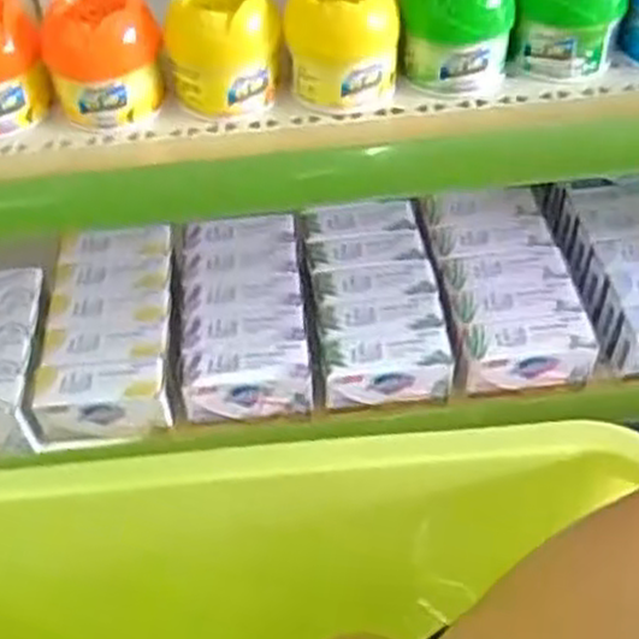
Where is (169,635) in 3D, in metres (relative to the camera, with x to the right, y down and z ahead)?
(-0.106, 0.223, 0.644)

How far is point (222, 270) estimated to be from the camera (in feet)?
2.527

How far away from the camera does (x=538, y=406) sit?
74.7 centimetres

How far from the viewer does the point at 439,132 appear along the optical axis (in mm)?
523

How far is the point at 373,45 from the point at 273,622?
1.330ft

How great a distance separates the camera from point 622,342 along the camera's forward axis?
0.725 m

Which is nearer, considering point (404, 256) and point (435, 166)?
point (435, 166)

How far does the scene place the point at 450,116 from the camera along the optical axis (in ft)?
1.719

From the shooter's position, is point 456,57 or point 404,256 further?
point 404,256

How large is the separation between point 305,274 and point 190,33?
0.297 metres

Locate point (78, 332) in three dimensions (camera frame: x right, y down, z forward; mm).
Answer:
(-194, 11, 728)

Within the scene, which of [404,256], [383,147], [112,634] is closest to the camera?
[383,147]

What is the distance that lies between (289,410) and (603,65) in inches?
13.65

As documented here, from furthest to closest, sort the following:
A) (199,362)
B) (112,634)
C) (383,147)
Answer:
(199,362), (112,634), (383,147)

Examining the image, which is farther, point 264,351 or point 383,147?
point 264,351

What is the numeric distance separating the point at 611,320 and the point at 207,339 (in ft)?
1.091

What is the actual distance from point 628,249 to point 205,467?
1.442ft

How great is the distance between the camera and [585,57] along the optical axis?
0.542m

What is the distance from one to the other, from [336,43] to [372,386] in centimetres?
29.0

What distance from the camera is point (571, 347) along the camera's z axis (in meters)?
0.704

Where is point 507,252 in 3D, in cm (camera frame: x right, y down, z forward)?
(16.0, -5.8, 77.4)

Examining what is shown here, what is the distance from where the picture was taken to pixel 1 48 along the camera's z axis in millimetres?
507

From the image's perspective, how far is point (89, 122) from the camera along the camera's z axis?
1.736 feet
